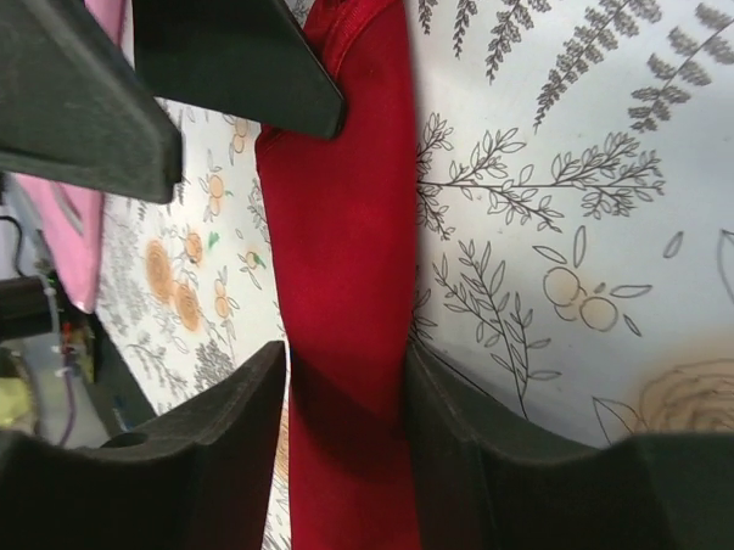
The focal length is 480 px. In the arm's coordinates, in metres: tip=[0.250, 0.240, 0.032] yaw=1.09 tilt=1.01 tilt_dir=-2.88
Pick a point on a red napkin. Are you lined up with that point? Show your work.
Red napkin: at (340, 200)
Spot straight below the gripper: (342, 351)
Error right in the picture ≈ -0.001 m
Error up in the picture ≈ 0.047 m
Picture right, in the arm's axes = (cos(yaw), sin(yaw)) = (cos(1.09), sin(1.09)) = (0.462, 0.887)
Picture up, in the arm's axes = (-sin(yaw), cos(yaw)) = (-0.887, 0.462)
Move = error right × picture right + error up × picture up = -0.001 × (0.462, 0.887) + 0.047 × (-0.887, 0.462) = (-0.042, 0.021) m
Goal = tip + move = (0.250, 0.240) + (-0.042, 0.021) = (0.208, 0.261) m
Length of the move = √((-0.042)² + 0.021²) = 0.047 m
Lined up (within 0.02 m)? 0.047 ≥ 0.02, so no
